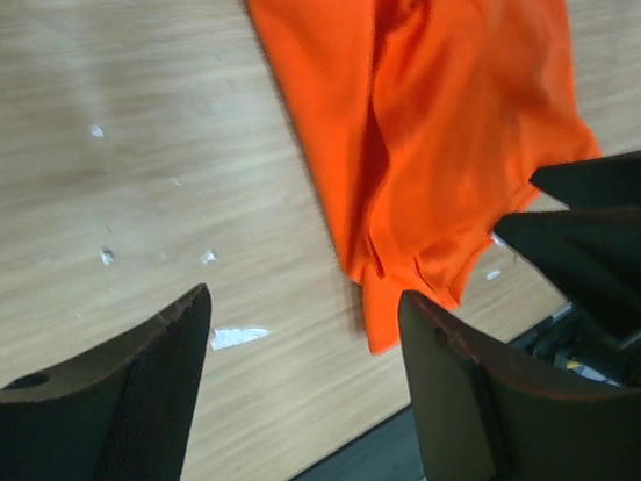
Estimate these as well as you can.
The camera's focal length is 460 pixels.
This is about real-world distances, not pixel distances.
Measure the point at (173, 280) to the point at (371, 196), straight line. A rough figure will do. approx 109 millimeters
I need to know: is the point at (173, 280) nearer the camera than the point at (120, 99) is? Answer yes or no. No
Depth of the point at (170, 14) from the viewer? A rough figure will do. Its depth is about 174 millimeters.
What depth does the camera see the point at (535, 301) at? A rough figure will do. The depth is 445 millimeters.
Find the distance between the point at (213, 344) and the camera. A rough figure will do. I'd say 245 millimeters.
